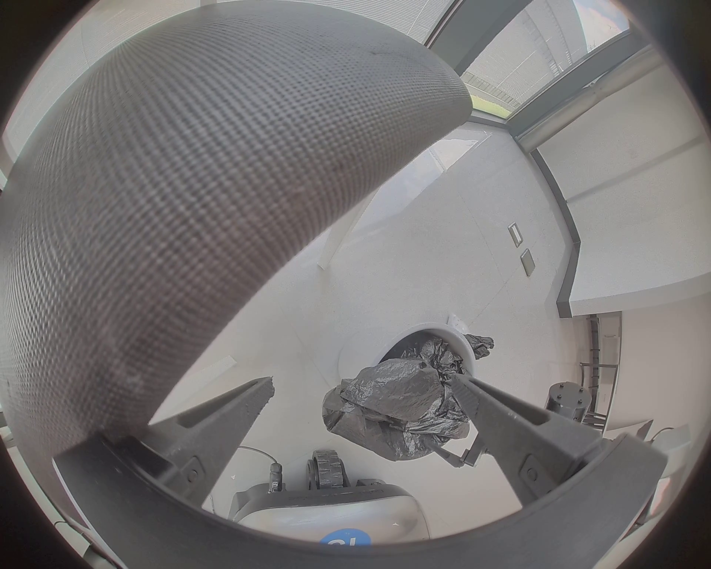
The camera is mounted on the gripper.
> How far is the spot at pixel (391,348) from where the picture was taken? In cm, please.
~26.0 cm.
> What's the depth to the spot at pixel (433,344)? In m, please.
~0.298 m.
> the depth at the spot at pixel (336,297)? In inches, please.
~19.2 in.
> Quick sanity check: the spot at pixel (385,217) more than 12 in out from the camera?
Yes.
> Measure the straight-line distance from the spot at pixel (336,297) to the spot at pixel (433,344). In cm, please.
~26.9 cm.
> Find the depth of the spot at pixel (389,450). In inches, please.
~9.1 in.
